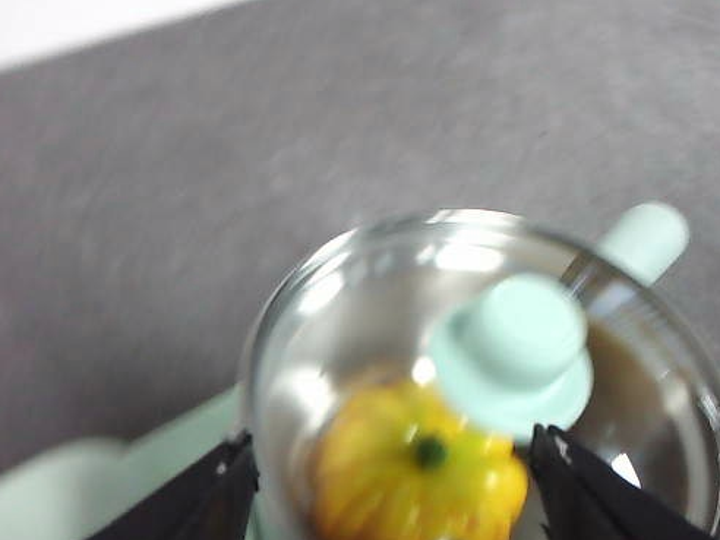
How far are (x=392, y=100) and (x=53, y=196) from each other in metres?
0.264

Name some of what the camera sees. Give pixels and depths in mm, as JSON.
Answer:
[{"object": "pumpkin", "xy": [416, 488], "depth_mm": 216}]

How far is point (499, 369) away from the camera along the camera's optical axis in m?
0.183

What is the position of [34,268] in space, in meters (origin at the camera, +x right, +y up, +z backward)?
(-0.193, 0.001, -0.408)

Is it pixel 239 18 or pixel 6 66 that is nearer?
pixel 6 66

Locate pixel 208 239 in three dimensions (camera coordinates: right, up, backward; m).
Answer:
(-0.097, 0.020, -0.436)

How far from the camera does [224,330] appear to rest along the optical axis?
0.392 meters

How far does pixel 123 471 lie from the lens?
0.245 m

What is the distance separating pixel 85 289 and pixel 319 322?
22.1cm

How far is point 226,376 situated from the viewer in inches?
14.65

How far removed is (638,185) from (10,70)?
1.604ft

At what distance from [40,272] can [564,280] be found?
30.9 centimetres

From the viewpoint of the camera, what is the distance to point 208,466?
105 mm

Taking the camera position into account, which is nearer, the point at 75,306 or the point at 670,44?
the point at 75,306

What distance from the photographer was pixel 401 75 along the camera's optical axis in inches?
22.60

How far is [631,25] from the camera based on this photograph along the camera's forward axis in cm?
66.3

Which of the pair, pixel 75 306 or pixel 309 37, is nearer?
pixel 75 306

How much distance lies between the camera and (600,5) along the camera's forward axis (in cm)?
68.4
